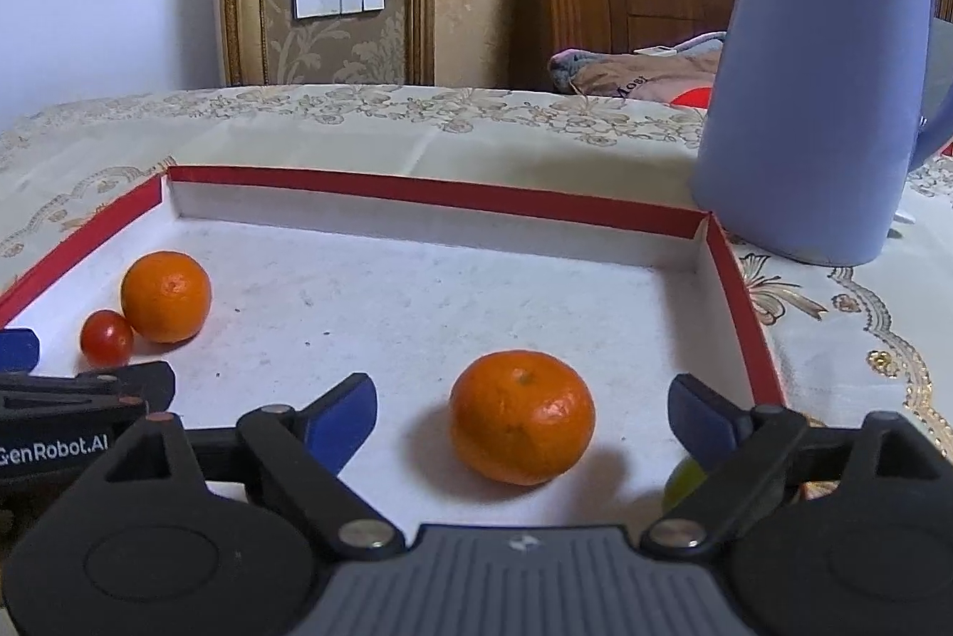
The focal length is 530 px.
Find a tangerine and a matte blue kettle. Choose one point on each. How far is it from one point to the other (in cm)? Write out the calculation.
Tangerine: at (523, 412), depth: about 14.5 cm
Matte blue kettle: at (815, 129), depth: about 26.5 cm
Difference across the image: about 20.3 cm
Depth difference = 26.5 - 14.5 = 12.0 cm
Total distance = sqrt(difference across the image^2 + depth difference^2) = sqrt(20.3^2 + 12.0^2) = 23.6 cm
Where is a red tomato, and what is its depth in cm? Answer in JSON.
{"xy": [107, 335], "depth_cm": 16.8}
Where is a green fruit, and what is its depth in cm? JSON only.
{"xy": [685, 477], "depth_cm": 12.0}
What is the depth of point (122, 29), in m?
0.680
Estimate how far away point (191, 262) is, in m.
0.200
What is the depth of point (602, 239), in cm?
26.2
